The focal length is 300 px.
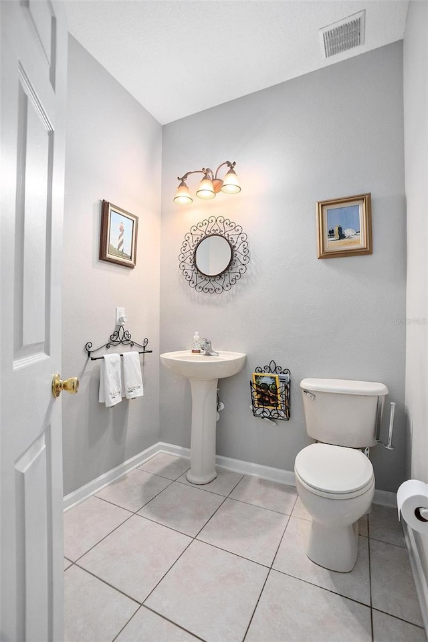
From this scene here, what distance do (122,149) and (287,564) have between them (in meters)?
2.63

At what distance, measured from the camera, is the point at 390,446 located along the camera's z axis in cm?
158

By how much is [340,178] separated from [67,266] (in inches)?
69.0

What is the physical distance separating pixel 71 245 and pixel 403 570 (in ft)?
7.59

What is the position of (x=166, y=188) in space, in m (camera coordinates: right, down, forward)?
(-0.39, -1.09, 2.50)

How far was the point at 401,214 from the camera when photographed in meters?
1.74

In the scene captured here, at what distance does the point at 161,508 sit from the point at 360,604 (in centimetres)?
104

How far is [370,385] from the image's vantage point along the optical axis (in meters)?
1.70

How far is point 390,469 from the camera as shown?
1.77 meters

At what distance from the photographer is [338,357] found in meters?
1.89

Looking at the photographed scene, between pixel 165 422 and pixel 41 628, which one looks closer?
pixel 41 628

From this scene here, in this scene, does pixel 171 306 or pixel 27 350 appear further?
pixel 171 306

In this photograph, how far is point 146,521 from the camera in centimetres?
164

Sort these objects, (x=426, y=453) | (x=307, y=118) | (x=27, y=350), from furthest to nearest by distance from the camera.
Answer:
(x=307, y=118), (x=426, y=453), (x=27, y=350)

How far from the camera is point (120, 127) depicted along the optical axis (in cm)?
212

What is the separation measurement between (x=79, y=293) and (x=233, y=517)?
1.56 metres

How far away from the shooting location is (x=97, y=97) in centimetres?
195

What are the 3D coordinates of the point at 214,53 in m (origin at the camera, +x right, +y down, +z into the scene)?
(0.00, -1.67, 1.89)

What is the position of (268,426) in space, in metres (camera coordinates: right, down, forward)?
(0.38, 0.74, 2.11)

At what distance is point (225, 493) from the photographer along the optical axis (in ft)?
6.27

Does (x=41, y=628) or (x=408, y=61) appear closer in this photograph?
(x=41, y=628)

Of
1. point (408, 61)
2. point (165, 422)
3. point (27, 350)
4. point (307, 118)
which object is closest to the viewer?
point (27, 350)

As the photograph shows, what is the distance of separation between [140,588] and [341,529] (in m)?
0.89
